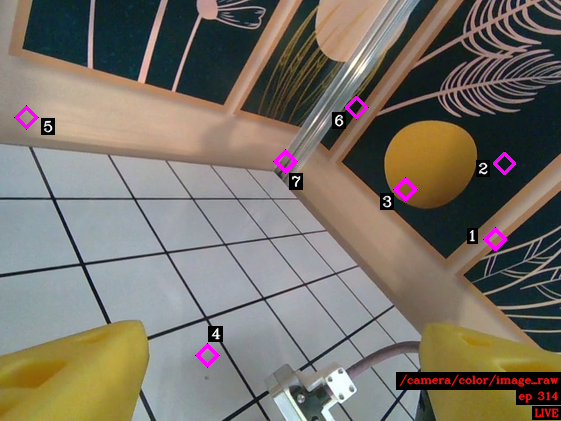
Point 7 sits 87.4 cm from the camera.
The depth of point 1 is 62.8 cm.
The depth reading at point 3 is 72.5 cm.
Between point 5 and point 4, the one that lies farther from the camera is point 5.
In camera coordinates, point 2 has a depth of 61.7 cm.
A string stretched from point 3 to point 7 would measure 30.1 cm.
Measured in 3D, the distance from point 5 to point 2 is 74.9 cm.
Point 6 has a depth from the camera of 78.4 cm.
